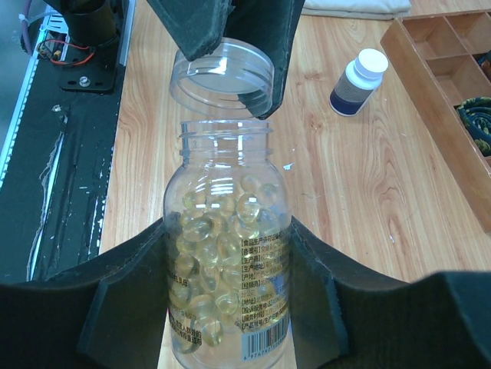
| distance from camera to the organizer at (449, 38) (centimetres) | 48.0 |
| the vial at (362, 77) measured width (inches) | 1.8 |
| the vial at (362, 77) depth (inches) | 14.9 |
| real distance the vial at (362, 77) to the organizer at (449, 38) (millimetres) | 231 |
